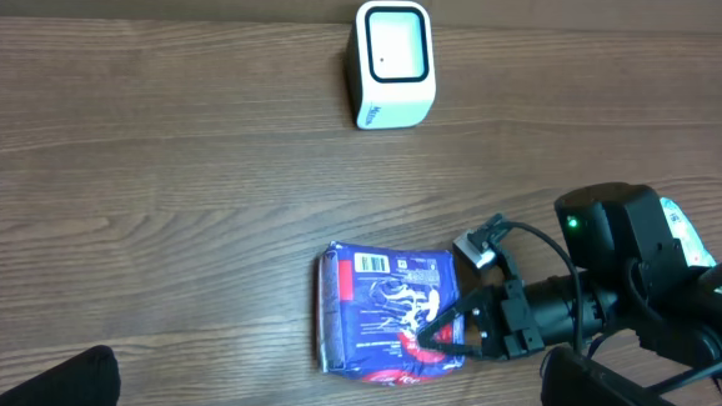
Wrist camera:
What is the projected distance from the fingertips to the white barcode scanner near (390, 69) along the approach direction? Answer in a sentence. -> Counting only the direction the gripper points, the white barcode scanner near (390, 69) is ahead of the jaw tips by 41.0 cm.
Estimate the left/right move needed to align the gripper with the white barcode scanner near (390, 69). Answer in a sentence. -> The TCP must translate sideways to align with the white barcode scanner near (390, 69), by 7.3 cm to the right.
